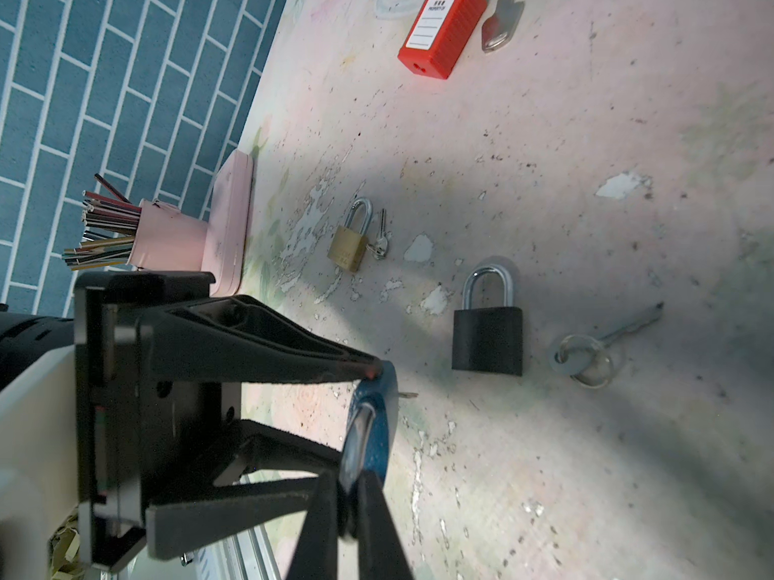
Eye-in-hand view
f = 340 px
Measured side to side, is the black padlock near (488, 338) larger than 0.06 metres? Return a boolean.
False
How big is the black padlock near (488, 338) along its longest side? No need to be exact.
Somewhere around 0.05 metres.
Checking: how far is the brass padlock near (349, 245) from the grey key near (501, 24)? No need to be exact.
I'd say 0.16 metres.
